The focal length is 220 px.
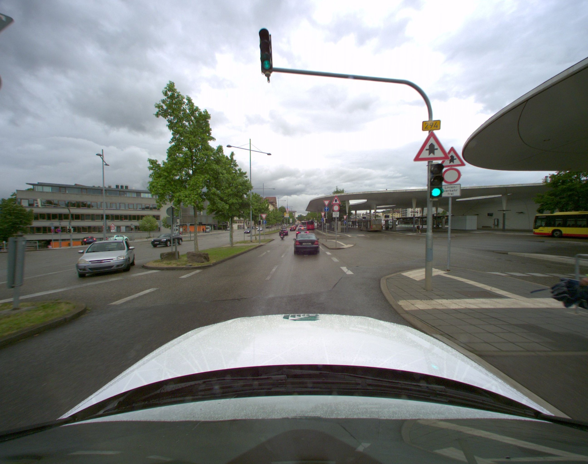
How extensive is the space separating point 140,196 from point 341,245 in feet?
231

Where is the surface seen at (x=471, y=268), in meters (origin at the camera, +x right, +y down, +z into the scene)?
(6.69, 1.44, 8.46)

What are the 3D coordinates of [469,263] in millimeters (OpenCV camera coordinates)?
(7830, 1467, 10075)

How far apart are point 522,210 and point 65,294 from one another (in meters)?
66.2

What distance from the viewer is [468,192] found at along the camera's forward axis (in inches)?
1468

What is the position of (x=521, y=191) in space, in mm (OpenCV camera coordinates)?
(36861, -6344, 36328)

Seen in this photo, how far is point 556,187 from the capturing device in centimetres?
2934

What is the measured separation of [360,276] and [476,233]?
1443 inches

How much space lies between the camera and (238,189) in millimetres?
18902

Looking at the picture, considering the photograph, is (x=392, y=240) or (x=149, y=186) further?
(x=392, y=240)

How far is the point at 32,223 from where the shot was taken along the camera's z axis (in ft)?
89.3

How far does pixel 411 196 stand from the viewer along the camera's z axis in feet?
138

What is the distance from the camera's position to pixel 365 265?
384 inches

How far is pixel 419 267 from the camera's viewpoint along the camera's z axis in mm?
8726

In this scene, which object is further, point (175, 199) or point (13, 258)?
point (175, 199)

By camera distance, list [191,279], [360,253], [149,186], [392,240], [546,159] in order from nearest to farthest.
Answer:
[191,279] → [149,186] → [360,253] → [546,159] → [392,240]

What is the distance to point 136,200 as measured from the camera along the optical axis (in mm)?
64295

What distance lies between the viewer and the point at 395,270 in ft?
26.9

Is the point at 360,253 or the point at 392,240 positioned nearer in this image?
the point at 360,253

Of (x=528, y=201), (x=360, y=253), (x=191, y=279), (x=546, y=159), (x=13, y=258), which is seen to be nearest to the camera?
(x=13, y=258)

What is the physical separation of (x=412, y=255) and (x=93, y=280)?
1423 centimetres

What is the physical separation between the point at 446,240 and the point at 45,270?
107 ft

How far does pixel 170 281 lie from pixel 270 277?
127 inches
